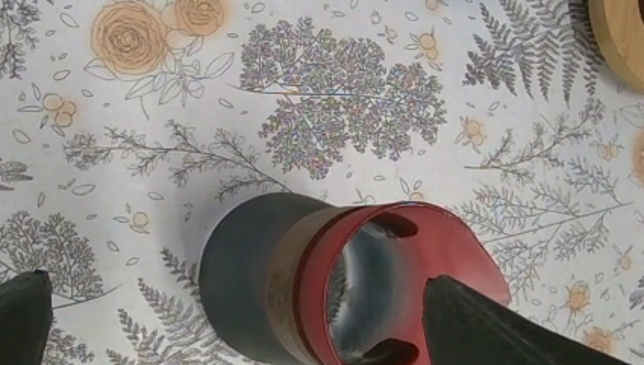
What depth would a depth sensor at the camera report for pixel 238,300? 0.294 meters
What's the distance from my viewpoint to pixel 9,180? 0.297 meters
Is it the case that pixel 276,55 is closer to the camera than pixel 635,283? True or false? True
From this vantage point, how far off is pixel 275,141? 0.358 meters
Estimate how far from the lens pixel 444,118 is. 0.407 meters
